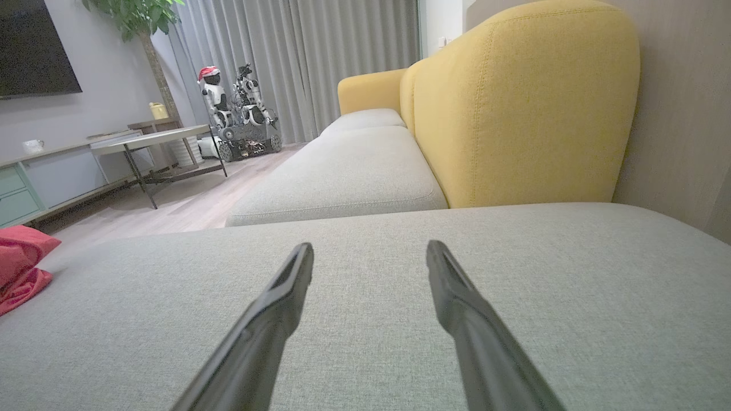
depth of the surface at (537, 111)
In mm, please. 477 millimeters
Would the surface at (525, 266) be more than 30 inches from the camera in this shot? no
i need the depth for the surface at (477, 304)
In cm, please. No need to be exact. 8 centimeters
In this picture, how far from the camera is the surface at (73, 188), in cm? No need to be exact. 190 centimeters
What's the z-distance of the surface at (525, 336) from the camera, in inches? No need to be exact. 9 inches
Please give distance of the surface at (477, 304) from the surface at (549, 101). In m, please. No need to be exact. 0.53 meters
